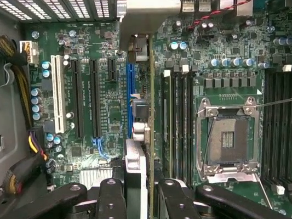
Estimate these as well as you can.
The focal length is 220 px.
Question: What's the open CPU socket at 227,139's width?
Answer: 7.7 cm.

